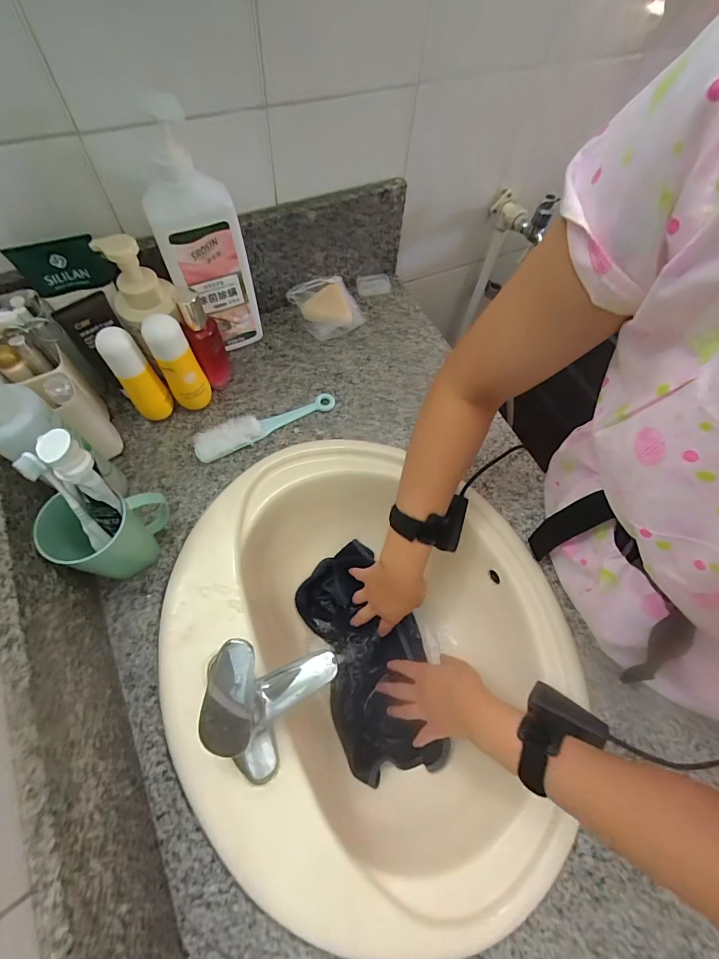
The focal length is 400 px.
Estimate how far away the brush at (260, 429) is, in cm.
57.8
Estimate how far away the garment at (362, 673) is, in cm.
57.0
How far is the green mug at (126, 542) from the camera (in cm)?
45.5
